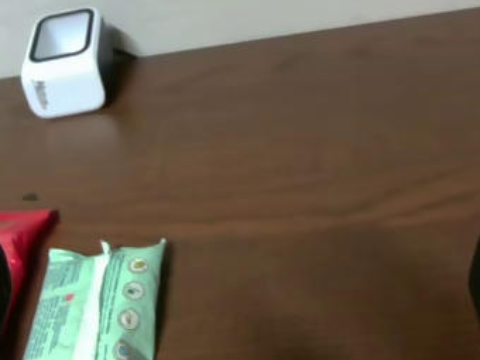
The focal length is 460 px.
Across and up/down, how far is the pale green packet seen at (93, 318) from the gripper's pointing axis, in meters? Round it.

left by 0.08 m, down by 0.14 m

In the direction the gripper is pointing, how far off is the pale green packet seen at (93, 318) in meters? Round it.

~0.11 m

